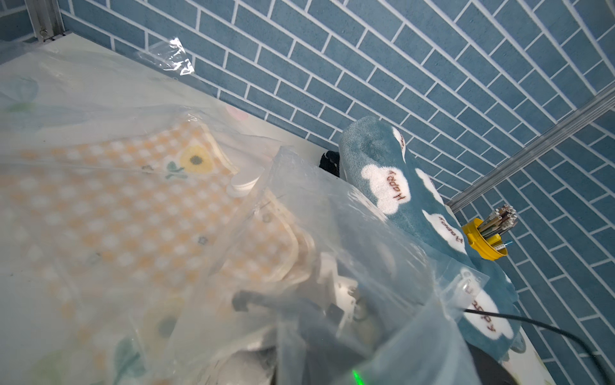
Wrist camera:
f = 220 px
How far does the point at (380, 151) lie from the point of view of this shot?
32.0 cm
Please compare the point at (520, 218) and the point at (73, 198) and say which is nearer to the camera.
the point at (73, 198)
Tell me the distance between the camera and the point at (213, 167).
36.3 cm
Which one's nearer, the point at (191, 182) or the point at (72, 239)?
the point at (72, 239)
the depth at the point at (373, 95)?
52.9 cm
